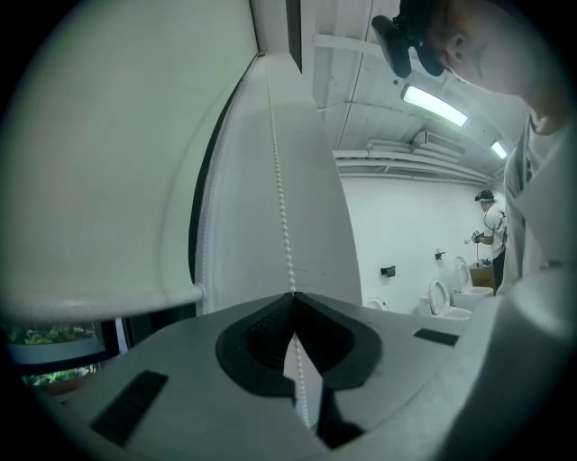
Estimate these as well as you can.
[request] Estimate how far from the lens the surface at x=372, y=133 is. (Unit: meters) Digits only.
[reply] 1.44
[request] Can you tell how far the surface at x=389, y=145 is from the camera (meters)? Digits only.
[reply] 1.54
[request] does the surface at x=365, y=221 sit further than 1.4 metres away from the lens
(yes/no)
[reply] Yes
